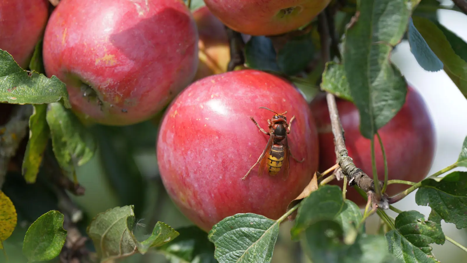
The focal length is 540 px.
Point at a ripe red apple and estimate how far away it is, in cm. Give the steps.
Position in the image: (232, 147)
Edges: (169, 194), (300, 93)
Size in the image = sqrt((300 - 169)**2 + (194 - 93)**2) = 165 px
Physical size ~ 7.3 cm
Depth = focal length * physical size / size in the image = 540 * 7.3 / 165 = 23.9 cm
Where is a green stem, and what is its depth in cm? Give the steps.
Position in the image: (420, 184)
Edges: (389, 202), (456, 163)
Size in the image = sqrt((456 - 389)**2 + (202 - 163)**2) = 78 px
Physical size ~ 3.2 cm
Depth = focal length * physical size / size in the image = 540 * 3.2 / 78 = 22.2 cm
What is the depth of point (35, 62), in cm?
25.9
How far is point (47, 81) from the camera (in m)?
0.23
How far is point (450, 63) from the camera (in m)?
0.25
